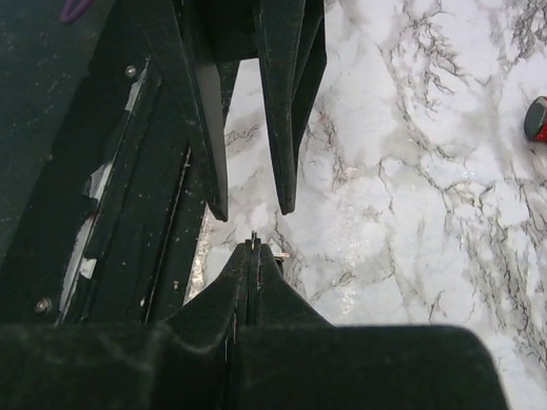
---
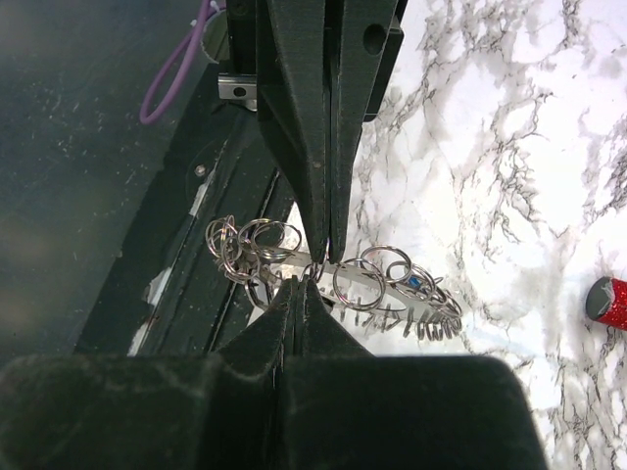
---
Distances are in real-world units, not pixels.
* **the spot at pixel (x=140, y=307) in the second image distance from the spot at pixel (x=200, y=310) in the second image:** 0.059 m
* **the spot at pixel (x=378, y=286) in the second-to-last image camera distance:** 0.325 m
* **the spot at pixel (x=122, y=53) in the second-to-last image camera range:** 0.430 m
